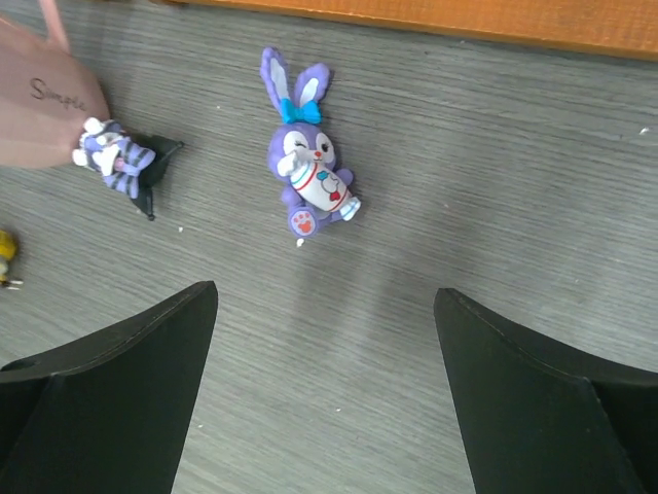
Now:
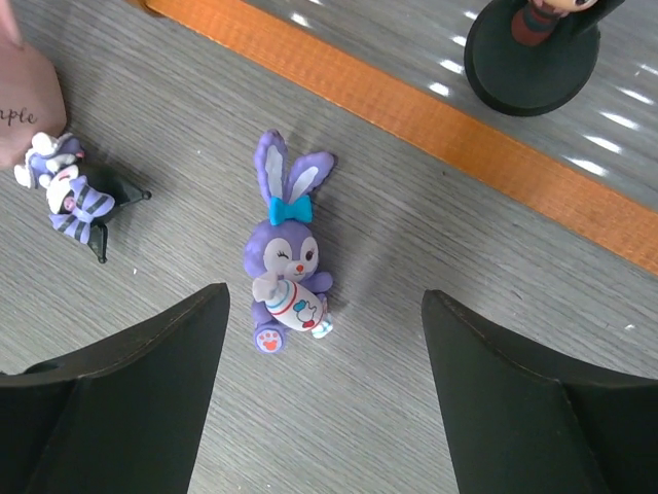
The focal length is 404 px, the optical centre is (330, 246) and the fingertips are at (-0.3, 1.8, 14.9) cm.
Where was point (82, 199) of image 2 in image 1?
[128, 154]
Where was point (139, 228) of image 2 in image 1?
[179, 190]
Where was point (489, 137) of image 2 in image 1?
out of view
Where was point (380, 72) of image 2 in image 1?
out of view
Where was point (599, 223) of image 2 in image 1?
[570, 24]
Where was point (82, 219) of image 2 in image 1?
[130, 173]
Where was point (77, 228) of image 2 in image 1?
[127, 183]
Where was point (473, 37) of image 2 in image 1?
out of view
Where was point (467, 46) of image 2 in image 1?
out of view
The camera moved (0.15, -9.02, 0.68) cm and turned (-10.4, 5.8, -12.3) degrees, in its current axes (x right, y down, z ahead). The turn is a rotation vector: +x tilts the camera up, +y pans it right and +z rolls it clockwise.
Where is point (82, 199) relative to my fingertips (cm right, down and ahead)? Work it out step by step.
Match in image 1: (128, 154)
Lens distortion: small
Corrected for the turn = (128, 154) rotated by (10.4, -5.8, 12.3) degrees = (93, 12)
Parallax in y = 12 - 199 = -187 px
Pixels from centre = 12 - 246 = -234 px
Depth = (focal length · move down - pixels from centre · move ahead) / parallax = (404 · (-9.02) - (-234) · 0.68) / (-187) = (-3644.08 - (-159.12)) / (-187) = -3484.96 / (-187) = 18.6 cm
Right of the camera ≈ -11.6 cm
Down from the camera ≈ -2.2 cm
Offset = (right, down, depth) - fingertips = (-11.6, -2.2, 18.6) - (-0.3, 1.8, 14.9) = (-11.3, -4.0, 3.7) cm
Between the fingers? no
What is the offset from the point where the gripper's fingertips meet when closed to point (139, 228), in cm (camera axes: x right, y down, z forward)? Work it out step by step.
Match in image 1: (179, 190)
Lens distortion: small
Corrected for the turn = (179, 190) rotated by (10.4, -5.8, 12.3) degrees = (147, 69)
Parallax in y = 69 - 228 = -159 px
Pixels from centre = 69 - 246 = -177 px
Depth = (focal length · move down - pixels from centre · move ahead) / parallax = (404 · (-9.02) - (-177) · 0.68) / (-159) = (-3644.08 - (-120.36)) / (-159) = -3523.72 / (-159) = 22.2 cm
Right of the camera ≈ -10.6 cm
Down from the camera ≈ -1.0 cm
Offset = (right, down, depth) - fingertips = (-10.6, -1.0, 22.2) - (-0.3, 1.8, 14.9) = (-10.3, -2.8, 7.3) cm
Between the fingers? no
